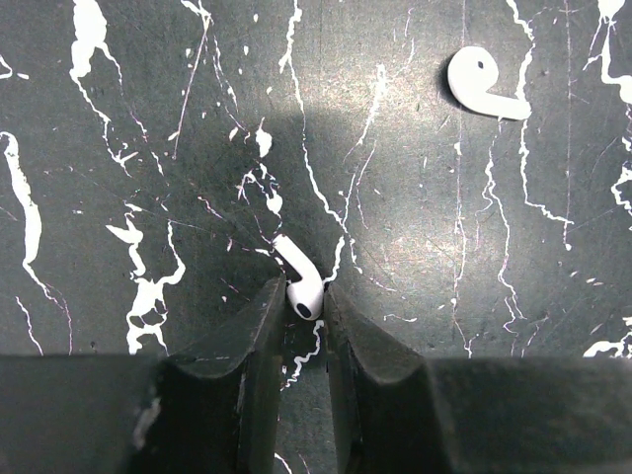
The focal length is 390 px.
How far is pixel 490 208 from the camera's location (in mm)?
144

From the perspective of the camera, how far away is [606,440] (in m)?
0.03

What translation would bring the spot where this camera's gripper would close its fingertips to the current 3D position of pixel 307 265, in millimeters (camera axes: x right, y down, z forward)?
(1, -9, -3)

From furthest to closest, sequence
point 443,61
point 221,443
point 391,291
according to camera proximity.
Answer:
1. point 391,291
2. point 443,61
3. point 221,443

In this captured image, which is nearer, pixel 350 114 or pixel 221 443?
pixel 221 443

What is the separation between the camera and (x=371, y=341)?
85mm

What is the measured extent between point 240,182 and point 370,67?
60 millimetres

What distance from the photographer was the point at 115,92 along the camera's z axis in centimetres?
13.3

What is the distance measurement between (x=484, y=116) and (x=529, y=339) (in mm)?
92

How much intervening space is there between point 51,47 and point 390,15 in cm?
11.5

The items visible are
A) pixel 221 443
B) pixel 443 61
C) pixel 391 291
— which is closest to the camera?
pixel 221 443

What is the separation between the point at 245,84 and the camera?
0.435 feet

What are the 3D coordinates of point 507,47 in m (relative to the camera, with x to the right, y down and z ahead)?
(0.067, -0.065, 0.130)

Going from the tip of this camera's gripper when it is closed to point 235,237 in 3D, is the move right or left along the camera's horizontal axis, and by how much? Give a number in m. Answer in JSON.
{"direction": "left", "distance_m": 0.026}

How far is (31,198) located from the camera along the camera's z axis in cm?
14.2

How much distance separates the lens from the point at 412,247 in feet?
0.48

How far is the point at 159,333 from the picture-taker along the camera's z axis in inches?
6.15

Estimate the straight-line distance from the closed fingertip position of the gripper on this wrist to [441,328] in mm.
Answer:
58

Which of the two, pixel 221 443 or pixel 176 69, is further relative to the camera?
pixel 176 69

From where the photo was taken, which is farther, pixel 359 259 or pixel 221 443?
pixel 359 259

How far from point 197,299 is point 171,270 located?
0.050ft

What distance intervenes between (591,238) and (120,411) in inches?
6.67

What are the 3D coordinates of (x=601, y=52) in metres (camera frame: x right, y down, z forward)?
(0.100, -0.064, 0.130)

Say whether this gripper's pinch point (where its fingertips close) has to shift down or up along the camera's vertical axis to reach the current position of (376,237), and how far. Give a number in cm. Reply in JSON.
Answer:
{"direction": "up", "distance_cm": 2.0}

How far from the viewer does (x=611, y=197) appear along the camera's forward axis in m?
0.14

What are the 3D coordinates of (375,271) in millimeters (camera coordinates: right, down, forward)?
(26, 12, 150)

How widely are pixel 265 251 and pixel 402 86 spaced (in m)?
0.08
